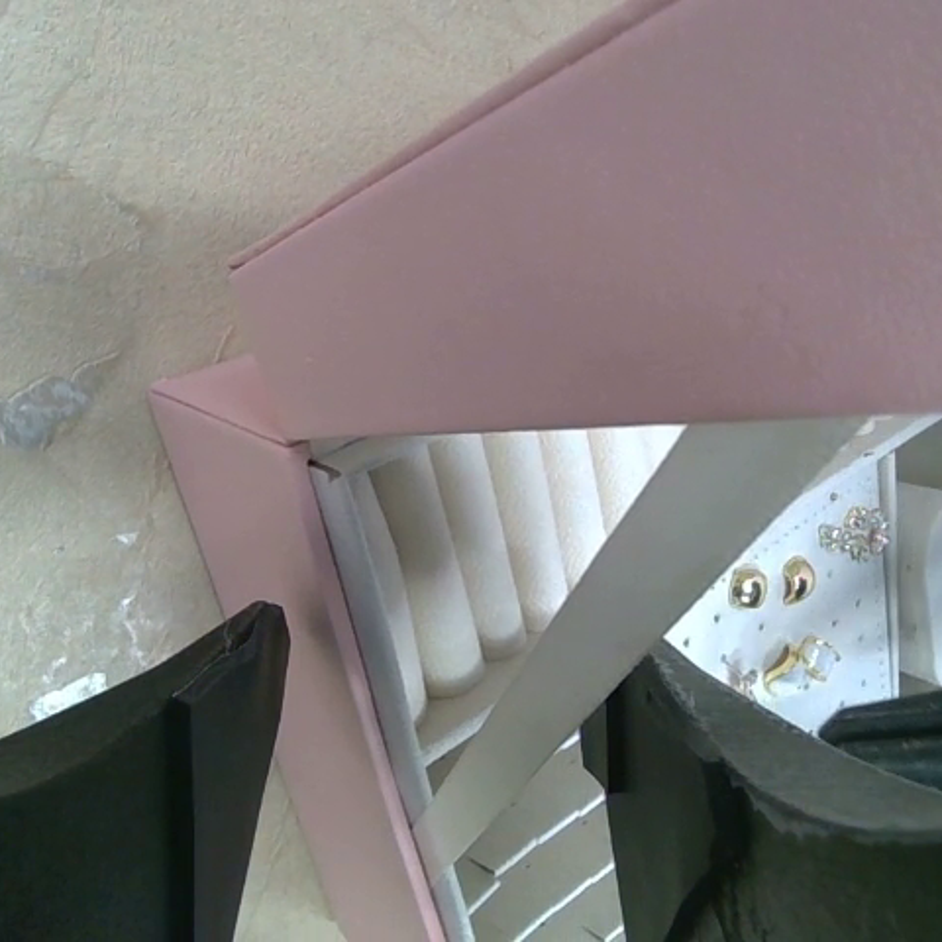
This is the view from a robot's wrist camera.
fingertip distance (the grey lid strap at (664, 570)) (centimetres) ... 8.1
